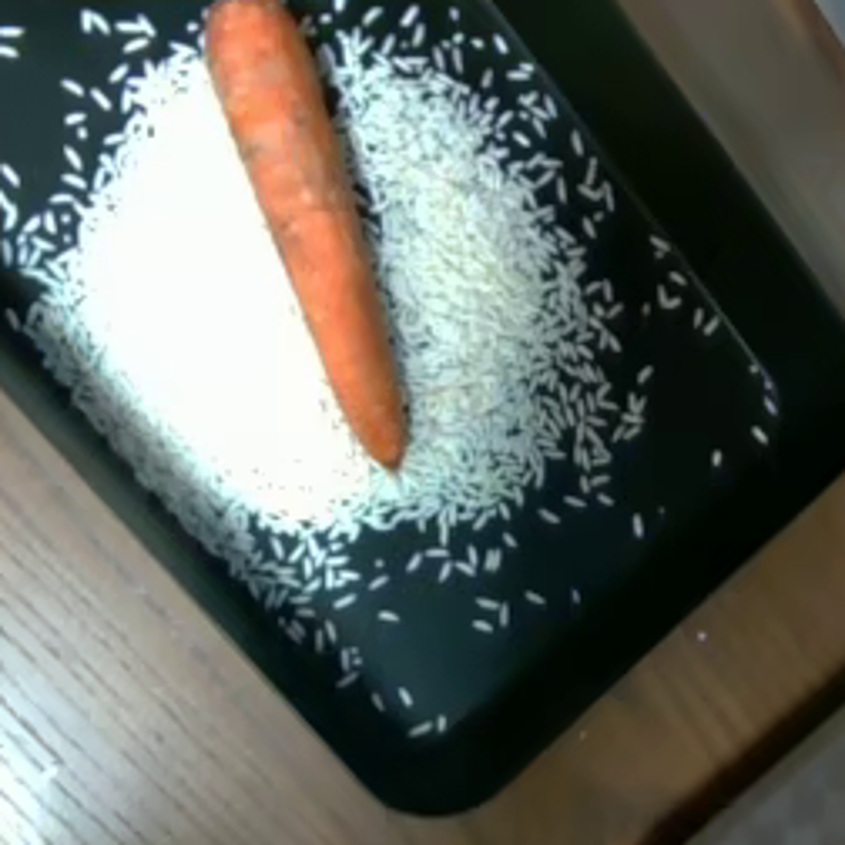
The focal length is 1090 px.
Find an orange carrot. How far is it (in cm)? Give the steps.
Location: (266, 82)
Edge pixels: (276, 243), (358, 212)
Apparent size = sqrt((358 - 276)^2 + (243 - 212)^2) = 88 px
Physical size ≈ 2.3 cm
Distance = focal length * physical size / apparent size = 1090 * 2.3 / 88 = 28.5 cm
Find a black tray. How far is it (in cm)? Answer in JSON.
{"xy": [772, 373], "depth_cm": 34.2}
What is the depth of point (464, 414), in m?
0.32
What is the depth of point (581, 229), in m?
0.33
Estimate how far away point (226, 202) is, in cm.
30.2
